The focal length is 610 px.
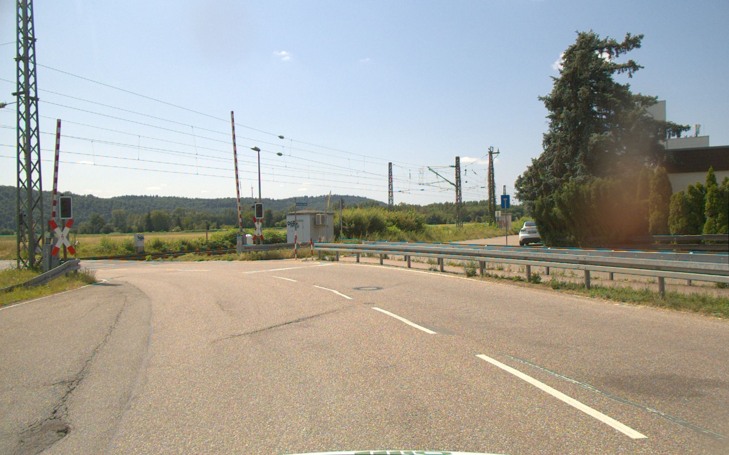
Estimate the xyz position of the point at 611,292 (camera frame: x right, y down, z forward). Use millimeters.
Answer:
(4782, 1305, 12138)

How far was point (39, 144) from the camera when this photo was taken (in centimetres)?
2323

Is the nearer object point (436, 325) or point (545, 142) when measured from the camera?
point (436, 325)

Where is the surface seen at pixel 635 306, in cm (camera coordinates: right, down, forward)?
(480, 144, 1114)

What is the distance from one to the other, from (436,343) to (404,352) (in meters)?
0.68

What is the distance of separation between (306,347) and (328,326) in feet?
5.16

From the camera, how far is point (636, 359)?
7.05m

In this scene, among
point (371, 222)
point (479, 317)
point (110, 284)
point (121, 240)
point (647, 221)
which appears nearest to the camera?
point (479, 317)

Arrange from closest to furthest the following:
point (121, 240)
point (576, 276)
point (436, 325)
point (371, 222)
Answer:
point (436, 325) → point (576, 276) → point (371, 222) → point (121, 240)

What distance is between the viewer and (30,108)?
75.2ft

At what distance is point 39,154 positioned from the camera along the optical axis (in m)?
23.3

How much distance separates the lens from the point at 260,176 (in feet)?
109

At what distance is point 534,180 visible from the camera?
29612 mm

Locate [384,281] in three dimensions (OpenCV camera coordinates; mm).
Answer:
(390, 1482, 16517)

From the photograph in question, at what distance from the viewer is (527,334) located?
872 cm

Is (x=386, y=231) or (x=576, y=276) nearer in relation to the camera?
(x=576, y=276)

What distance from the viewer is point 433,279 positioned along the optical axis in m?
16.9

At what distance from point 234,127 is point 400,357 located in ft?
88.1

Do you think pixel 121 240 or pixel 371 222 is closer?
pixel 371 222

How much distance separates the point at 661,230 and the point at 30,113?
24.3 metres

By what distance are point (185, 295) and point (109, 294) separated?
2.36 m

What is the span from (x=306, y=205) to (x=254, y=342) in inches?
944

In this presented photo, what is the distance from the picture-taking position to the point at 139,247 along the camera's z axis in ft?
159
